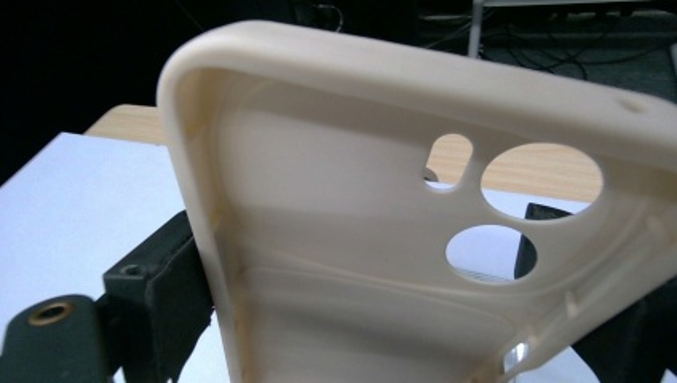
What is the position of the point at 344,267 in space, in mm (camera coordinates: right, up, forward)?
(1, -18, 81)

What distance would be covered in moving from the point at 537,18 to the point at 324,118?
6.961 feet

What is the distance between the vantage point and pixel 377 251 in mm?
77

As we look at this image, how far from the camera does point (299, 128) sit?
6.3cm

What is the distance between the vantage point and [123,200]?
1.347ft

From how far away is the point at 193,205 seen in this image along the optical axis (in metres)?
0.07

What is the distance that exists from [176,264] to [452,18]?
1.85 meters

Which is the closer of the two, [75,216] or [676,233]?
[676,233]

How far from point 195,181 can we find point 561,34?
6.660ft

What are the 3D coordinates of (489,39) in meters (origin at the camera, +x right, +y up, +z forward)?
(0.748, 0.752, 1.707)

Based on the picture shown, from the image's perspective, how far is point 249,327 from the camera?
0.10 metres

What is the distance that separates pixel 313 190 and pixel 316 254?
18 mm

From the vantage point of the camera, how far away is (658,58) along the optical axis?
1.41m

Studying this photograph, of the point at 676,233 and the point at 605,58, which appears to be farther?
the point at 605,58

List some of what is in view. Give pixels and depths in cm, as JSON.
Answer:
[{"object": "phone case", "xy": [384, 240], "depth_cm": 7.5}]

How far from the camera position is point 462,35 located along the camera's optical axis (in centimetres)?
160.0

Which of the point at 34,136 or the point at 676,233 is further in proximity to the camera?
the point at 34,136

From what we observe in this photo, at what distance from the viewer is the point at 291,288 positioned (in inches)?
3.47
